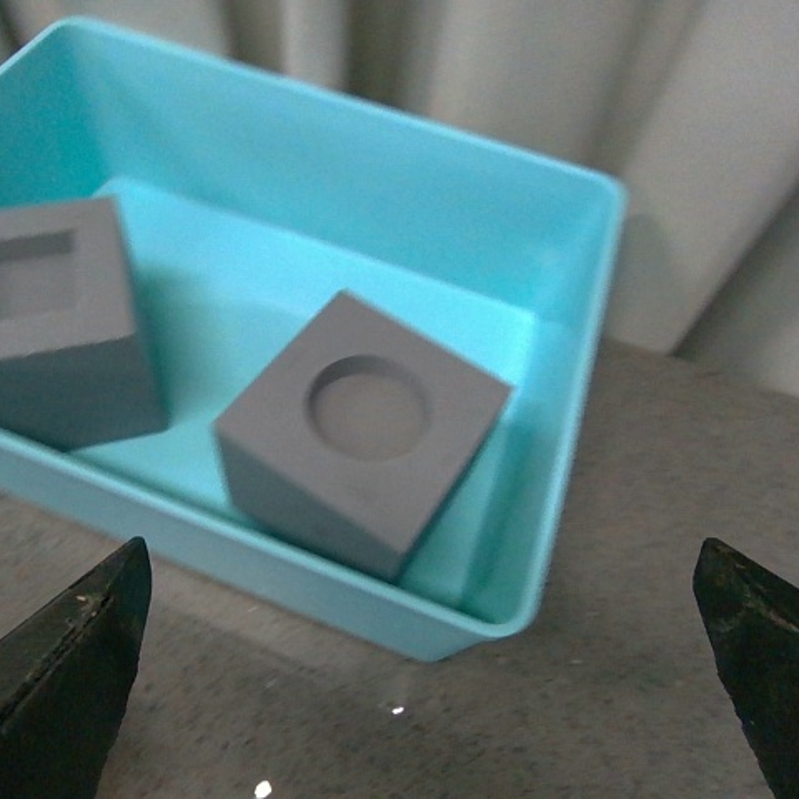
Operator: The gripper tips — how far from the blue box at pixel (272, 192)?
Robot: Around 34.2 centimetres
Operator: what's the side-to-side gap from the fingers to the square-recess cube at pixel (24, 337)
Robot: 14.4 centimetres left
